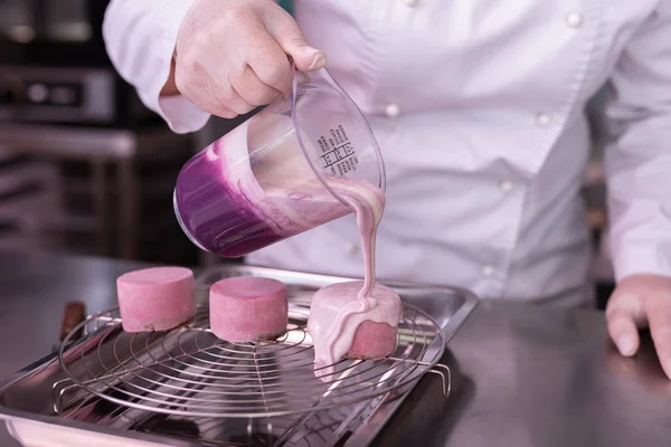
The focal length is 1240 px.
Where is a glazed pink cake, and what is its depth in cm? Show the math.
Position in the image: (352, 324)
Opposite edges: (314, 345), (399, 297)
Apparent size = √((399 − 314)² + (345 − 297)²) = 98 px
Physical size ≈ 7.7 cm
Distance = focal length × physical size / apparent size = 1240 × 7.7 / 98 = 97.4 cm
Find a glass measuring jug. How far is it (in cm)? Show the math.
Position in the image: (279, 171)
Opposite edges: (182, 229), (364, 117)
Apparent size = √((364 − 182)² + (229 − 117)²) = 214 px
Physical size ≈ 16.3 cm
Distance = focal length × physical size / apparent size = 1240 × 16.3 / 214 = 94.4 cm
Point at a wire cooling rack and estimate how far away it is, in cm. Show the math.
Position in the image: (232, 369)
Opposite edges: (64, 369), (440, 365)
Apparent size = √((440 − 64)² + (369 − 365)²) = 376 px
Physical size ≈ 29.8 cm
Distance = focal length × physical size / apparent size = 1240 × 29.8 / 376 = 98.3 cm
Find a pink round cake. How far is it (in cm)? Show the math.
Position in the image: (156, 298)
Opposite edges: (119, 306), (194, 289)
Apparent size = √((194 − 119)² + (306 − 289)²) = 77 px
Physical size ≈ 6.4 cm
Distance = focal length × physical size / apparent size = 1240 × 6.4 / 77 = 103.1 cm
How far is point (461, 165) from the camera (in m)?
1.23
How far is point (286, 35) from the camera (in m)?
0.94
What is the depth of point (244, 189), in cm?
94.3
